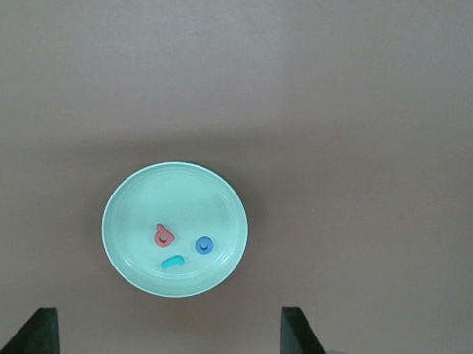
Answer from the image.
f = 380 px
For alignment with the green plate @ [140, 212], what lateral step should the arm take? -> left 0.066 metres
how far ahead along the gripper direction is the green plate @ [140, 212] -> around 0.363 metres
